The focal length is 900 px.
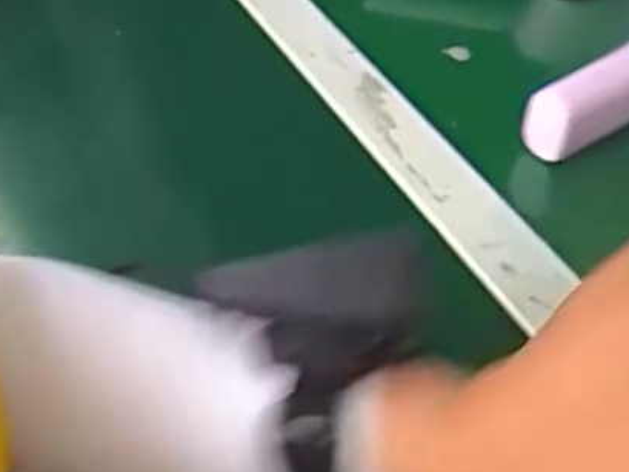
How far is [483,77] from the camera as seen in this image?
2.170 feet

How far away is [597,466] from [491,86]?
45.4cm

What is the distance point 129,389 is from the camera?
31.4 centimetres

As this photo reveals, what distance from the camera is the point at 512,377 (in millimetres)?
274

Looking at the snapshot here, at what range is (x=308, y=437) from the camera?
27.9 cm

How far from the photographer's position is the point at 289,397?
289 mm

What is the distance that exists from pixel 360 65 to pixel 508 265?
159 millimetres

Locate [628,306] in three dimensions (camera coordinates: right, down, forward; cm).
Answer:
(8.8, 2.0, 26.1)

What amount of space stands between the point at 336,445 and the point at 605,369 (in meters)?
0.081

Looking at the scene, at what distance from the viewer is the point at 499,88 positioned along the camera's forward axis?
670 millimetres

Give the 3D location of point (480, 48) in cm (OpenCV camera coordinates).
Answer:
(11.8, -13.4, 64.1)

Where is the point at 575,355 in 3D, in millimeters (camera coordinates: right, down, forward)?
(74, 34, 263)

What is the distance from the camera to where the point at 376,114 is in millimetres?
506

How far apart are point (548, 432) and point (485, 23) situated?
1.391 feet

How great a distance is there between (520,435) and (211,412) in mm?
100

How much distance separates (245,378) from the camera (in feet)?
0.956

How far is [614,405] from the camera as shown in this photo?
253mm
